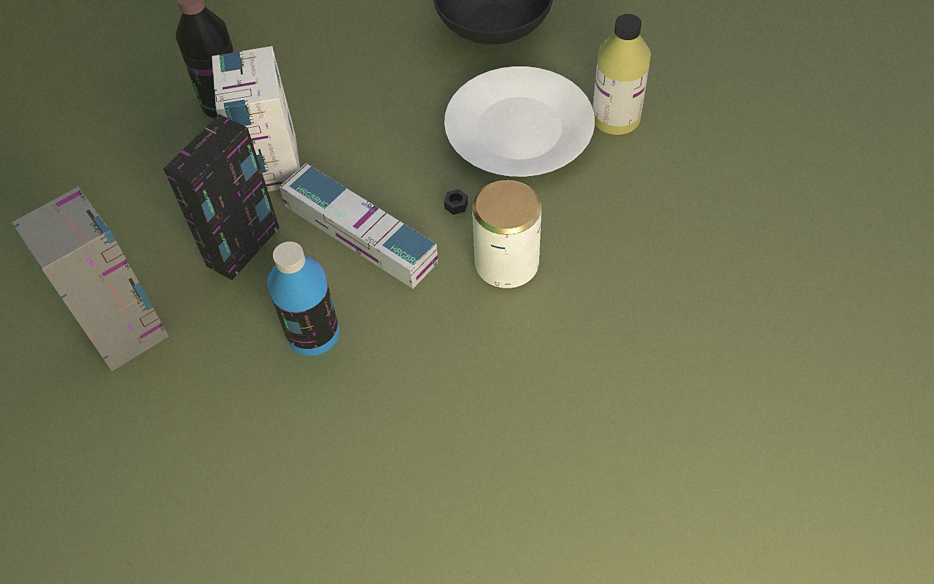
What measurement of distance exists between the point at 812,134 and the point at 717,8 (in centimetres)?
25.4

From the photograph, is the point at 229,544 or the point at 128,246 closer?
the point at 229,544

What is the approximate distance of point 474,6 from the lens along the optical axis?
54.36 inches

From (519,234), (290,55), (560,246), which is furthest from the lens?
(290,55)

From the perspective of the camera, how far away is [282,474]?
3.283 ft

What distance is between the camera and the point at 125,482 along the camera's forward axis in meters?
1.002

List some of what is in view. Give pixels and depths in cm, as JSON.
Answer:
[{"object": "box", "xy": [360, 225], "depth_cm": 112.8}]

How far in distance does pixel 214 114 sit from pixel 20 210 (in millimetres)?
267

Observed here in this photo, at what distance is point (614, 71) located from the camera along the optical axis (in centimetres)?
115.8

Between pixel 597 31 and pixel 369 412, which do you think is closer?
pixel 369 412

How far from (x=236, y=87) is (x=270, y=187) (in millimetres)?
146

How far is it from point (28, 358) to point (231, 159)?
324 mm

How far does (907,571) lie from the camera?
924mm

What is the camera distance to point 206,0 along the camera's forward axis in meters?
1.415

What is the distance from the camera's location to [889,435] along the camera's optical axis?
3.286ft

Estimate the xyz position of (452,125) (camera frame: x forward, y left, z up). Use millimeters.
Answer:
(1239, 19, 211)

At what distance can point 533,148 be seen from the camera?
1.230 m

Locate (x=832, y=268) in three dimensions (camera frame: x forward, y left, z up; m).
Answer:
(1.118, -0.417, 0.027)
